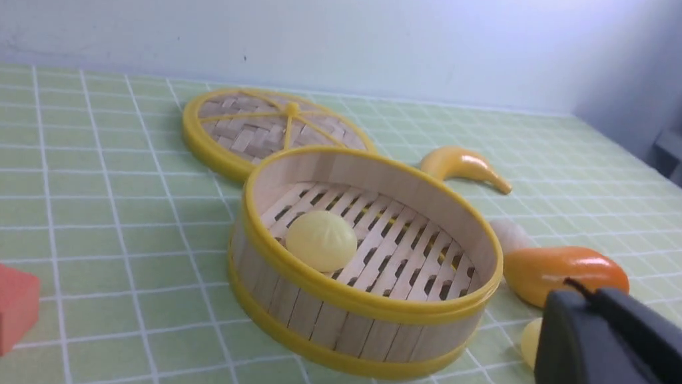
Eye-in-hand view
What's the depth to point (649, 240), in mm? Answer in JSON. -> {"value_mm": 751}
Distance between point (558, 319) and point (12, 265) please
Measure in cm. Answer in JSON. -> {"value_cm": 40.1}
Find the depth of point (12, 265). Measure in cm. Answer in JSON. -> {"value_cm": 41.0}
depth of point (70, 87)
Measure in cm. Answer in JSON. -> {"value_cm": 64.5}
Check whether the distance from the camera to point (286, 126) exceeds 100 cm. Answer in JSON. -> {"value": false}
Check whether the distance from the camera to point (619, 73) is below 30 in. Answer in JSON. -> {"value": false}
